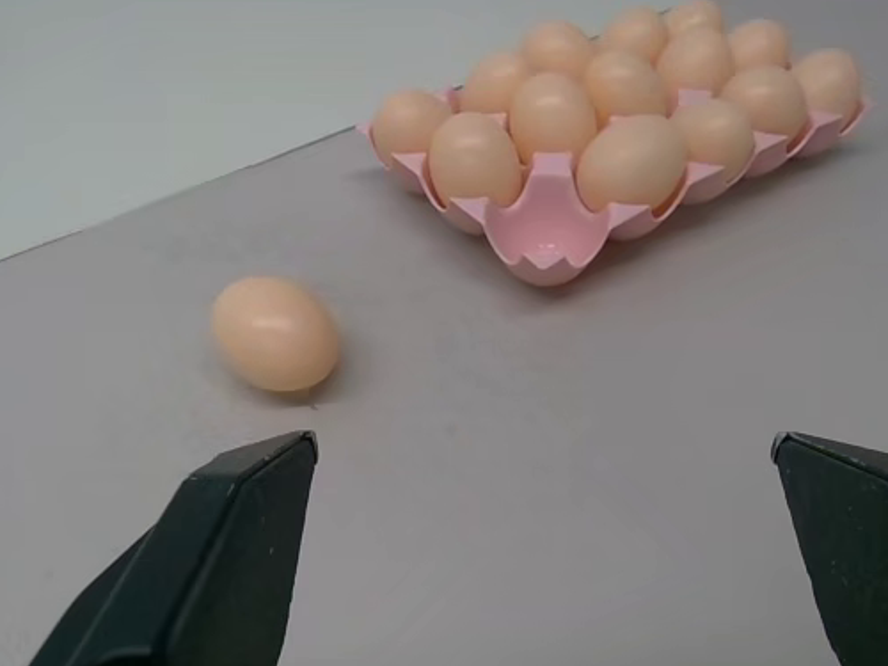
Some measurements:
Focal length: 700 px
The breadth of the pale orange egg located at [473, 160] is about 3.7 centimetres.
